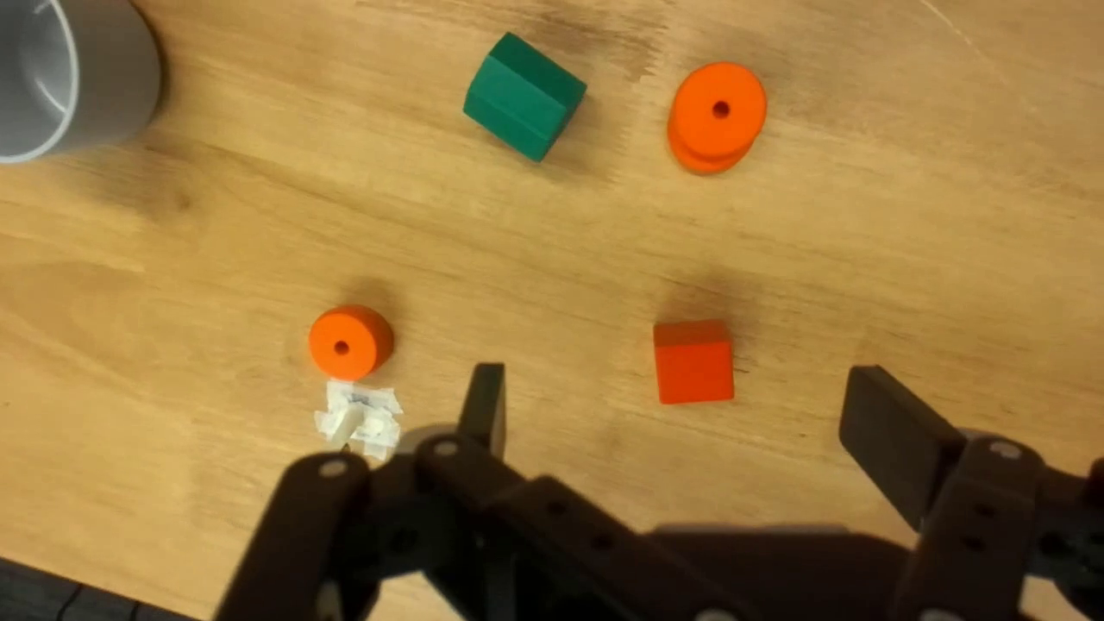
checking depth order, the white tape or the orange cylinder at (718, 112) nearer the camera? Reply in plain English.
The orange cylinder is nearer the lens.
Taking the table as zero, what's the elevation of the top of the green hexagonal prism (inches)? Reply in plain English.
Its top is 1.5 inches up.
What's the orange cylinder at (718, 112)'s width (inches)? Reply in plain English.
I'd put it at 1.4 inches.
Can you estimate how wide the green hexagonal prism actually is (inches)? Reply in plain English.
It measures about 1.6 inches.
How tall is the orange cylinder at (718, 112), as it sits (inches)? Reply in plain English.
Its top is 0.9 inches up.
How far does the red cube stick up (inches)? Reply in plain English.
It's 1.3 inches tall.
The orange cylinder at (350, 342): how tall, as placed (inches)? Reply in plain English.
I'd say 0.8 inches.
